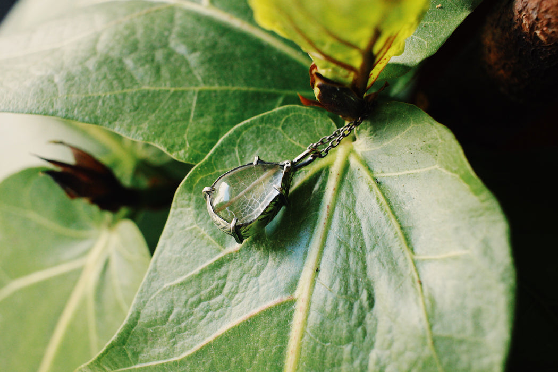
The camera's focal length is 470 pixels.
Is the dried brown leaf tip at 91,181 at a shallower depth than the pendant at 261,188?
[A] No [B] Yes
A
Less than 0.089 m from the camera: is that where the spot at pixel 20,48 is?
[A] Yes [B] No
B
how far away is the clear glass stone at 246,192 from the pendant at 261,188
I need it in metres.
0.003 m.
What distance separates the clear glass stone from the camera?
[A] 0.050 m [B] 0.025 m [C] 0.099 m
C
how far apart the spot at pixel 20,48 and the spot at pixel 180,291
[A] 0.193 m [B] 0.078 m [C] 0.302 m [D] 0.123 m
B
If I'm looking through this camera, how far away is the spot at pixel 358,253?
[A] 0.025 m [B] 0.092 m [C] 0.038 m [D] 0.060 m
B
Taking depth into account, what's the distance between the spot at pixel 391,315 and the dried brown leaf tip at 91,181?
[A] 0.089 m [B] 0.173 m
A
